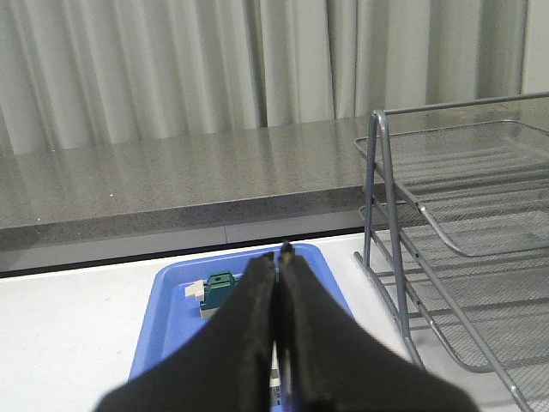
- measured depth of the spot at (x=51, y=275): 0.749 metres
- the spot at (x=19, y=158) depth from viewpoint: 1.238 metres
- lens-to-spot at (x=185, y=75) distance: 1.257 metres
- excess range of the spot at (x=14, y=129) relative to the spot at (x=256, y=398): 1.179 metres
- the spot at (x=63, y=376) z-depth: 0.516 metres
- sensor-to-spot at (x=265, y=244) distance: 0.784 metres
- the spot at (x=185, y=75) → the spot at (x=256, y=398) length: 1.275 metres
- distance the spot at (x=51, y=275) to the spot at (x=265, y=244): 0.381 metres
